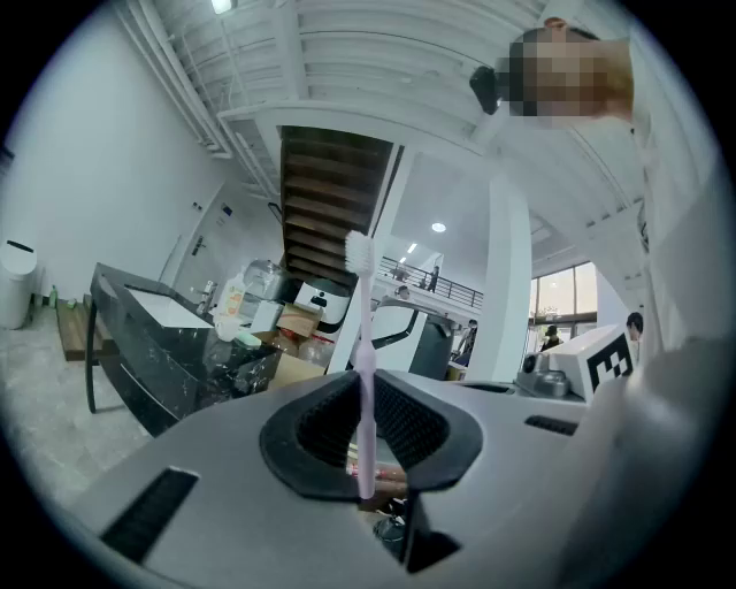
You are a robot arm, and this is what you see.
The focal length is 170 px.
Looking from the camera, how much further away is the spot at pixel <297, 285> than the spot at pixel <316, 174>, in cm? Round it. Say it as you would aloud.
fifty-two centimetres
Looking from the camera, how much further away is the spot at pixel <488, 364> than the spot at pixel <224, 328>, in cm? Round it. Say it as you would aloud.
thirty-four centimetres
Looking from the camera, how much further away is the spot at pixel <439, 368> than the spot at pixel <493, 333>, in cm? Round it. Say it as you would aloud.
thirty-one centimetres
What distance is the spot at pixel <340, 144> from the camera at, in cm? Round it. Say it as you would aloud.
one hundred forty-eight centimetres
Calculate the distance from the spot at pixel <340, 144> to the spot at pixel <439, 368>. (Unit: cm) Round it. Say it as you would aloud.
two hundred thirty-one centimetres
How far from the spot at pixel <297, 285> is the spot at pixel <316, 174>, in cm? Round it. Say it as you would aloud.
one hundred forty-six centimetres
Now find how far the spot at pixel <488, 364> is from the spot at pixel <224, 328>. (Unit: cm) Round it. Say it as you would aloud.
one hundred thirty-two centimetres
